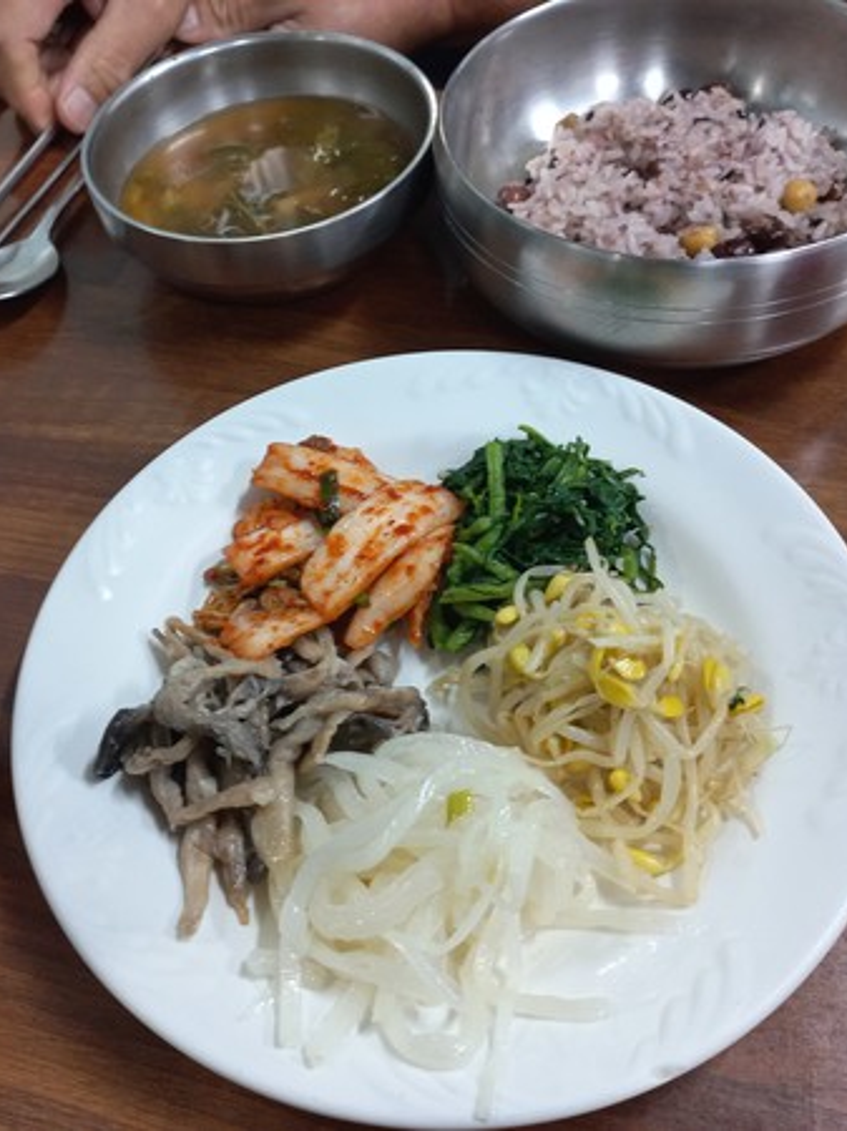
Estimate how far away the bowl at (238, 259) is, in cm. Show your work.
Opposite edges: (82, 158), (428, 158)
True span ≈ 14.3 cm
Apparent span = 428 − 82 = 346 px
Focal length ≈ 1090 px
Distance = focal length × true span / apparent span = 1090 × 14.3 / 346 = 45.0 cm
